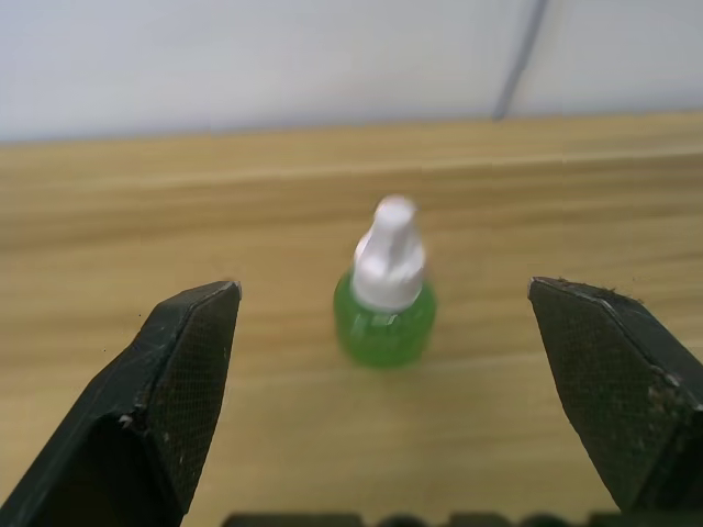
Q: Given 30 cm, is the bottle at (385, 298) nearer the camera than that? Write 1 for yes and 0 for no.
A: 1
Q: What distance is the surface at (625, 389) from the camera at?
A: 6.7 cm.
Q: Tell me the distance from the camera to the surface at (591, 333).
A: 7.7 cm.
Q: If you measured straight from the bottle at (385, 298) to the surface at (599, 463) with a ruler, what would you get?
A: 8.3 cm.
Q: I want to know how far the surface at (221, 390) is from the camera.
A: 8.7 cm.
